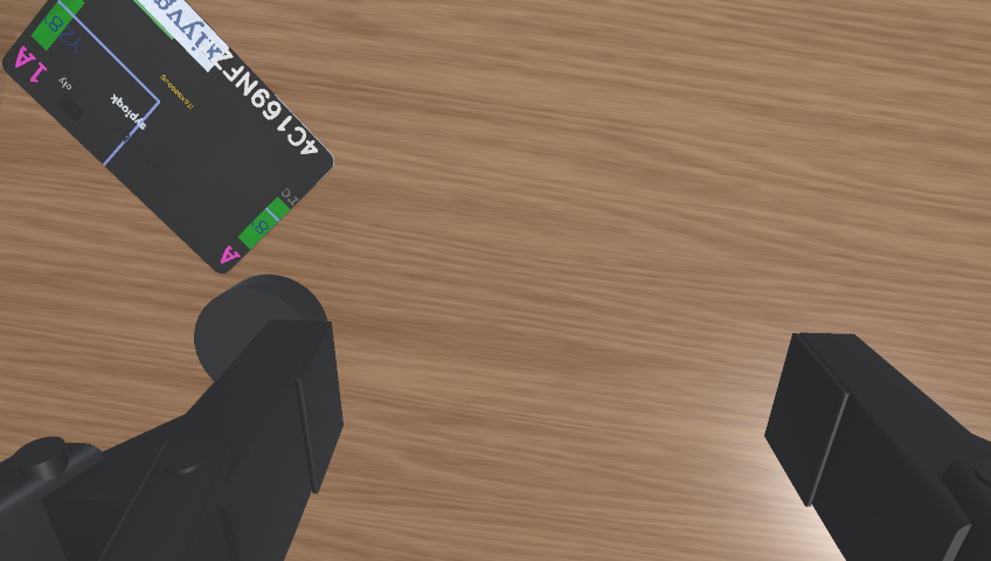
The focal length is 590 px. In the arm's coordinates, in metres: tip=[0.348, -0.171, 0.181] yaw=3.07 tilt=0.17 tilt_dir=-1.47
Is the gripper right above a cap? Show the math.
Cap: at (247, 317)
Going straight down, the gripper lands at: (540, 253)
Offset right in the image ≈ -0.086 m
Offset up in the image ≈ -0.017 m
Image right, in the arm's axes = (cos(yaw), sin(yaw)) = (cos(3.07), sin(3.07)) = (-0.997, 0.072)
Image up, in the arm's axes = (-sin(yaw), cos(yaw)) = (-0.072, -0.997)
Move = offset right × image right + offset up × image up = -0.086 × (-0.997, 0.072) + (-0.017) × (-0.072, -0.997) = (0.087, 0.011) m
Target = tip + move = (0.348, -0.171) + (0.087, 0.011) = (0.435, -0.160) m
Length of the move = √(0.087² + 0.011²) = 0.088 m
Lined up (within 0.02 m)? 0.088 ≥ 0.02, so no
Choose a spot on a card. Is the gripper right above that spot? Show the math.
Card: at (171, 117)
Going straight down, the gripper lands at: (540, 253)
Offset right in the image ≈ -0.110 m
Offset up in the image ≈ 0.038 m
Image right, in the arm's axes = (cos(yaw), sin(yaw)) = (cos(3.07), sin(3.07)) = (-0.997, 0.072)
Image up, in the arm's axes = (-sin(yaw), cos(yaw)) = (-0.072, -0.997)
Move = offset right × image right + offset up × image up = -0.110 × (-0.997, 0.072) + 0.038 × (-0.072, -0.997) = (0.107, -0.046) m
Target = tip + move = (0.348, -0.171) + (0.107, -0.046) = (0.455, -0.217) m
Length of the move = √(0.107² + (-0.046)²) = 0.116 m
Lined up (within 0.02 m)? 0.116 ≥ 0.02, so no
